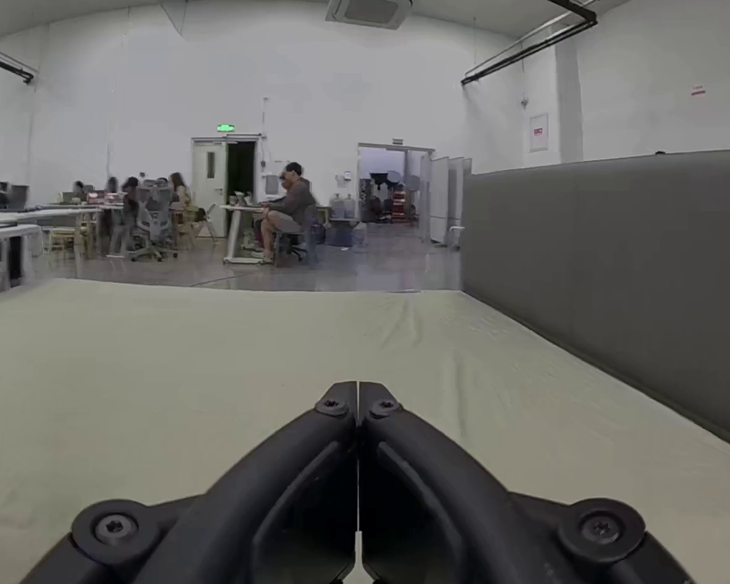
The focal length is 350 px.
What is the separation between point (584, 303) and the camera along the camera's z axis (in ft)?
2.563

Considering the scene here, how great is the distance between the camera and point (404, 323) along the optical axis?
111.2cm

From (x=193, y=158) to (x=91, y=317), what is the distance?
21.452 feet

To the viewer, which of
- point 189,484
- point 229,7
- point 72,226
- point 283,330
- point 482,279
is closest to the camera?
point 189,484

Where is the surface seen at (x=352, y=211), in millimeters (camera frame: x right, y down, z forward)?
(-256, -1593, 6792)

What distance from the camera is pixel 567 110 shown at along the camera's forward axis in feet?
20.595

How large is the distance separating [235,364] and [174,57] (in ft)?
25.406

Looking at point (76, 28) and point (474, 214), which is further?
point (76, 28)

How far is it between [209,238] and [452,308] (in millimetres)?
6272

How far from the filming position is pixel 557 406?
622 millimetres

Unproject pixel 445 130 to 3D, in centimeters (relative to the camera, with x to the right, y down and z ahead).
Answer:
(184.5, -358.4, 716.2)

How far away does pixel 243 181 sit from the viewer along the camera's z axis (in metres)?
6.605

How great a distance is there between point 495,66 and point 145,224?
6.724 meters

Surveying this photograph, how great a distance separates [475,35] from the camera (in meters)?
6.632

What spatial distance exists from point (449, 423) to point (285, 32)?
7.894m

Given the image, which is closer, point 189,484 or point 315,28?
point 189,484

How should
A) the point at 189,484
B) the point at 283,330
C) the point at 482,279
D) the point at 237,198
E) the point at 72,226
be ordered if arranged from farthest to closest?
the point at 237,198, the point at 72,226, the point at 482,279, the point at 283,330, the point at 189,484

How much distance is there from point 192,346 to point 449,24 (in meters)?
8.832

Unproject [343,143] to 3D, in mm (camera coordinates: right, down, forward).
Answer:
(-432, -3053, 6790)

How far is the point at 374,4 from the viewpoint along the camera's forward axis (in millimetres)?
3179

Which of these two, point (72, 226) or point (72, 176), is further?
point (72, 176)

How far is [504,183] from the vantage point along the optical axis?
1107 mm

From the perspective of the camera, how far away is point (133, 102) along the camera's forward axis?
5515 millimetres
